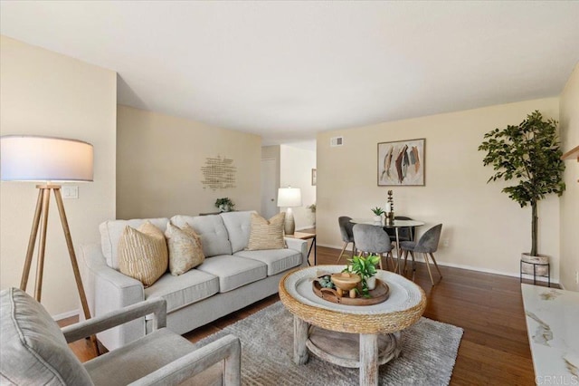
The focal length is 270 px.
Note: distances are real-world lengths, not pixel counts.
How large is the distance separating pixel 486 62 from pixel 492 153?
1379 millimetres

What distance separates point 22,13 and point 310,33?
2.03m

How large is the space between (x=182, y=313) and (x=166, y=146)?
10.3ft

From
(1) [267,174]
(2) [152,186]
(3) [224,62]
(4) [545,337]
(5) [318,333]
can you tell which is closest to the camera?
(4) [545,337]

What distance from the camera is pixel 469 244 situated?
4031mm

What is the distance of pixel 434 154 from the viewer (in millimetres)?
4316

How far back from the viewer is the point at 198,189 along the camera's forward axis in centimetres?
487

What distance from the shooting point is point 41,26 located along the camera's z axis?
2.06 meters

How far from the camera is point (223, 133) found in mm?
5270

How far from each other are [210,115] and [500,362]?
443 cm

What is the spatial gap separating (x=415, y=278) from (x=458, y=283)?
0.49 m

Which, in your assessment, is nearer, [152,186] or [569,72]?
[569,72]

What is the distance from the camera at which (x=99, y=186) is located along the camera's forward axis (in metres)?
2.69

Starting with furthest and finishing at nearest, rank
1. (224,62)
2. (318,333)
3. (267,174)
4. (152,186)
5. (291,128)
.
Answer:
(267,174) > (291,128) > (152,186) > (224,62) > (318,333)

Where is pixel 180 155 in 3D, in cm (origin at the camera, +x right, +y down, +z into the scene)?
(-184, -63, 461)

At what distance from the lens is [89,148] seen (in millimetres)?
2057

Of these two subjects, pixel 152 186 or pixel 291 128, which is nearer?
pixel 152 186

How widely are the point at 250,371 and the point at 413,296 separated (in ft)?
3.78

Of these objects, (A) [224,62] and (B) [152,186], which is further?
(B) [152,186]

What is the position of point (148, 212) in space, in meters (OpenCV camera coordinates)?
(-2.19, 0.30, 4.25)

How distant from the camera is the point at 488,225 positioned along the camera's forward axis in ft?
12.8

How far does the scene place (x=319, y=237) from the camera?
5.68 metres

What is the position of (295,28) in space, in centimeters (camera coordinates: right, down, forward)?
(4, -122, 203)
